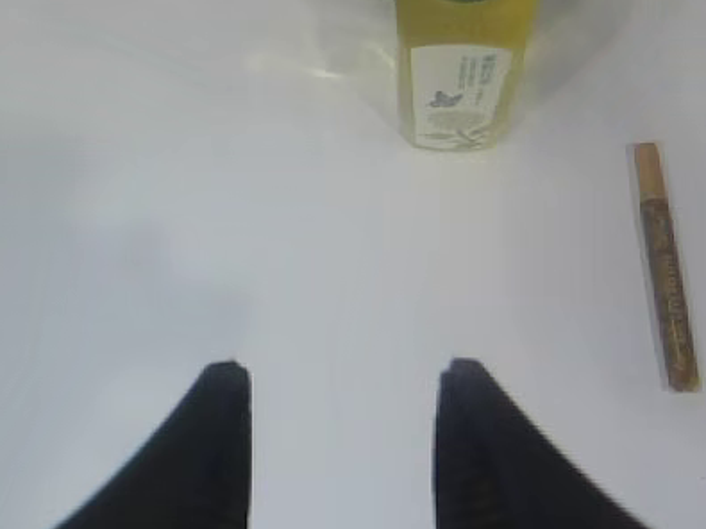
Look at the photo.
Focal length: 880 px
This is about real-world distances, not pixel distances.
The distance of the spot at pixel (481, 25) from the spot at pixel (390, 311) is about 17 centimeters.
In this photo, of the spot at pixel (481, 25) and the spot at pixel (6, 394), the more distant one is the spot at pixel (6, 394).
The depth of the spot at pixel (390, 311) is 47 centimeters.
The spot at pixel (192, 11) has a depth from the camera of 52 centimeters.
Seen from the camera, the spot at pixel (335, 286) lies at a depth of 47 centimeters.
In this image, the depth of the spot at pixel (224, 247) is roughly 48 centimeters.
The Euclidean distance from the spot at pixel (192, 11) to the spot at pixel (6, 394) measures 24 centimeters.
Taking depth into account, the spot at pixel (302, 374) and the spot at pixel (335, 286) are 5 centimeters apart.
